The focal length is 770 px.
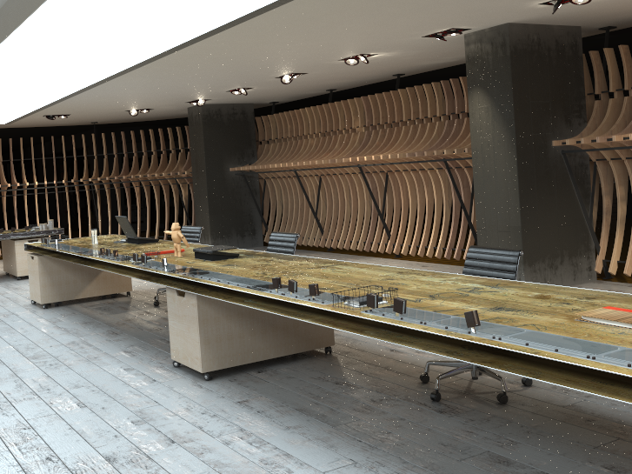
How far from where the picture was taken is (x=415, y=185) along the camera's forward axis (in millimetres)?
11274

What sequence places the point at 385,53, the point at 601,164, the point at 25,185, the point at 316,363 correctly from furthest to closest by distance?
the point at 25,185 > the point at 385,53 > the point at 601,164 > the point at 316,363

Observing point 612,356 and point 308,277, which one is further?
point 308,277

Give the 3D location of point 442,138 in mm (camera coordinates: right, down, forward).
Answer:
(1722, -1338, 10518)

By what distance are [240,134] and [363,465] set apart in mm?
11353

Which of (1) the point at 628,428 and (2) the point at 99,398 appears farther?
(2) the point at 99,398

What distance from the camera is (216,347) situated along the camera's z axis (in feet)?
18.1

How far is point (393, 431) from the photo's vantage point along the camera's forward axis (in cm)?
425

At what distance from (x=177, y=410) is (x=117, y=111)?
34.8ft

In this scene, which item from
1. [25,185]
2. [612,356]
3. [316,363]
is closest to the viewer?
[612,356]

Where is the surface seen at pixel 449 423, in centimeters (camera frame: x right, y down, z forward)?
(73, 101, 432)

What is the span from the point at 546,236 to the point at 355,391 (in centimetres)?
398

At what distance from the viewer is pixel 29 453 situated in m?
4.21

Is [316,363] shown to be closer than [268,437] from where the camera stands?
No

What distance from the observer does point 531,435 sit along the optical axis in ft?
13.4

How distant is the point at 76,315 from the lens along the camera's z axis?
334 inches

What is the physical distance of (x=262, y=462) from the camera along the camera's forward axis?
3.91m

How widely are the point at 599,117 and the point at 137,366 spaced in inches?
224

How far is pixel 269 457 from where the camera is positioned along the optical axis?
3.98 m

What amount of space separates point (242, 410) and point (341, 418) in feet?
2.11

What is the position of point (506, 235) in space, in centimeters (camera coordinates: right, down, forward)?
(198, -2, 819)

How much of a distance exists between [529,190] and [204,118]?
767 centimetres

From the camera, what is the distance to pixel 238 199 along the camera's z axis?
48.0 feet
